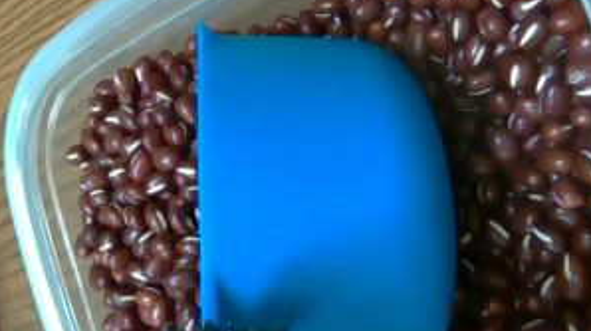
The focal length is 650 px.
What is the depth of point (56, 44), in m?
0.158
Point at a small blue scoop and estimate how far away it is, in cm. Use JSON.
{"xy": [326, 189], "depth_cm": 11.6}
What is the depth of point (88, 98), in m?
0.175
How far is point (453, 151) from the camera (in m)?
0.143
